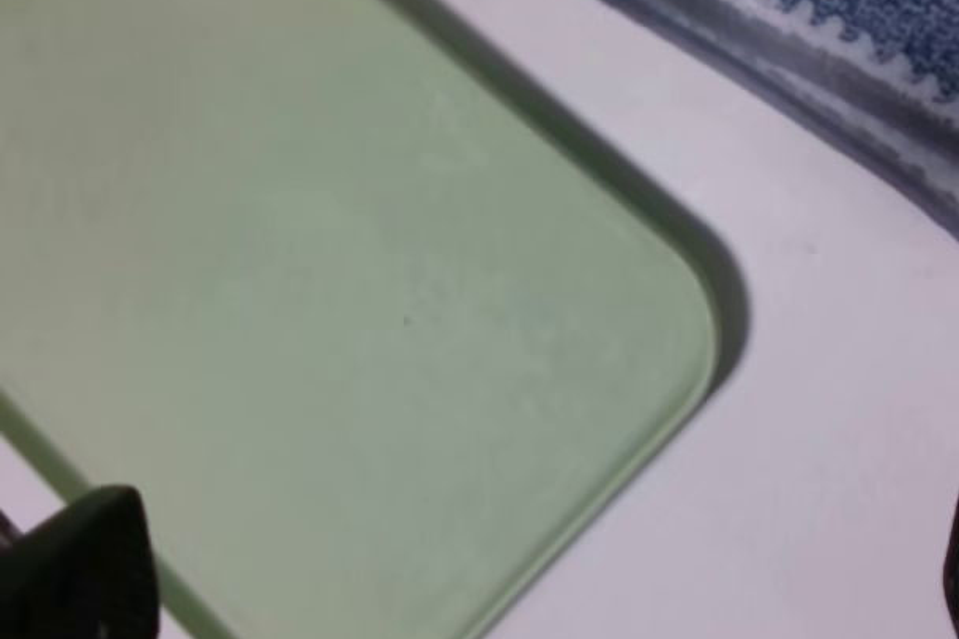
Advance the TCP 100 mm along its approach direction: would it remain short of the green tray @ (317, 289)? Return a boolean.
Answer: True
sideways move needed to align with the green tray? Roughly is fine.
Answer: The lateral shift required before the jaws line up with the green tray is 71 mm left.
